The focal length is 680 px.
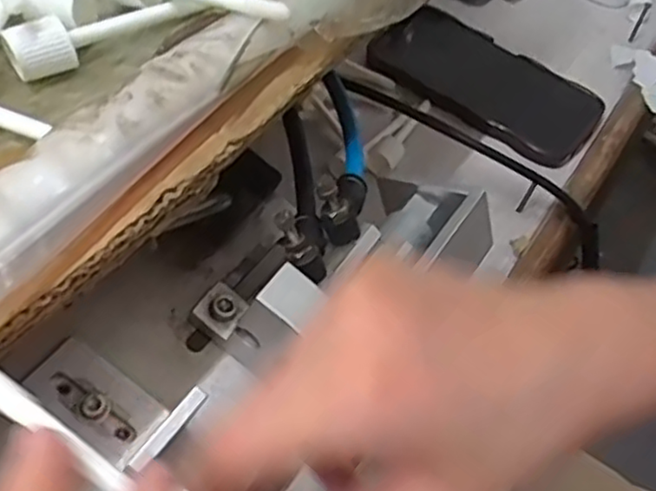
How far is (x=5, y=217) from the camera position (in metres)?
0.212

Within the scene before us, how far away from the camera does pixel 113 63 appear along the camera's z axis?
28.1cm

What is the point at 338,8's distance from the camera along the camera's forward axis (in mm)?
287

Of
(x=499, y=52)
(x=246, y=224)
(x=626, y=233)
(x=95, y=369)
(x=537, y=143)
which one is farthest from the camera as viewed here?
(x=626, y=233)

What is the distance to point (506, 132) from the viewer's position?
473 millimetres

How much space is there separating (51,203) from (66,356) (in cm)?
9.6

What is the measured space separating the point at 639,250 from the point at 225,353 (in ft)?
5.089

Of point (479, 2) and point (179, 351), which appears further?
point (479, 2)

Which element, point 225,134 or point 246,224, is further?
point 246,224

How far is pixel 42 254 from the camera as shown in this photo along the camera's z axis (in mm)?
206

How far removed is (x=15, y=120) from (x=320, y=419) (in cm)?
15.4

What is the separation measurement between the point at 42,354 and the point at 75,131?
104mm

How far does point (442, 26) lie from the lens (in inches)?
20.58

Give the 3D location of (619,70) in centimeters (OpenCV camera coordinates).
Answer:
(22.6, -13.4, 52.7)

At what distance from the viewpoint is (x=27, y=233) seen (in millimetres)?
209

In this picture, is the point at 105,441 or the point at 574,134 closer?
the point at 105,441

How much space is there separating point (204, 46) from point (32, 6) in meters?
0.069

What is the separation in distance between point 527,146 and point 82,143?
0.322 meters

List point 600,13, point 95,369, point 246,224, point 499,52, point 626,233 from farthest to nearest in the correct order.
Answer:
point 626,233 > point 600,13 > point 499,52 > point 246,224 > point 95,369

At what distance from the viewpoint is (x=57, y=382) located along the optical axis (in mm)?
282

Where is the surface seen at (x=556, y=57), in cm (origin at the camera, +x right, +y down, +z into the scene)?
(17.5, -14.1, 52.3)

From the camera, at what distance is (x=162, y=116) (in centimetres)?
23.9

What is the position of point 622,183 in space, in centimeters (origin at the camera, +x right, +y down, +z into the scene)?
(69.2, -14.4, 156.7)
